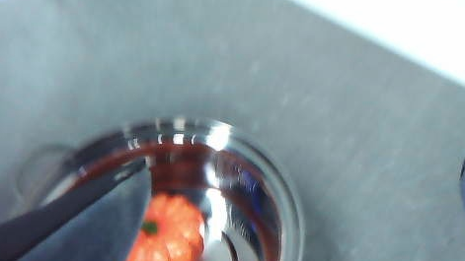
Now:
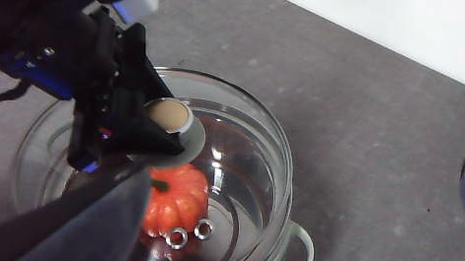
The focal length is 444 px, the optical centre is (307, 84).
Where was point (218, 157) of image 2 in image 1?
[216, 187]
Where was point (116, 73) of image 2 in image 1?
moved
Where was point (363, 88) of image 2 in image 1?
[375, 99]
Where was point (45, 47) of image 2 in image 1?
moved
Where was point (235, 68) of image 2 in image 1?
[234, 76]
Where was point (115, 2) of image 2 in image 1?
moved
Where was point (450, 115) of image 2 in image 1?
out of view
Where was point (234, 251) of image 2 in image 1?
out of view
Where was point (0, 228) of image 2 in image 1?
on the gripper
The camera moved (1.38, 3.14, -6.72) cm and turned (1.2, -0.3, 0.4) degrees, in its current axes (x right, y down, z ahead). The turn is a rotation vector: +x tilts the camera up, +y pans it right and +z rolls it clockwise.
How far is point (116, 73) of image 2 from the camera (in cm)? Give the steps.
Match in image 1: it moved, so can't triangulate
Estimated depth ≈ 33.1 cm
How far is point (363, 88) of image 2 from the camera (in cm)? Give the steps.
Match in image 1: (375, 99)
Lens distortion: small
Corrected for the turn = (375, 99) rotated by (-1.2, 0.3, -0.4) degrees = (378, 108)
Disparity in y = 108 - 88 = 20 px
Pixels from centre = 108 - 84 = 24 px
Depth = (focal length × move down - pixels from centre × move ahead) / disparity = (444 × 3.14 - 24 × (-6.72)) / 20 = (1394.16 - (-161.28)) / 20 = 1555.44 / 20 = 77.8 cm
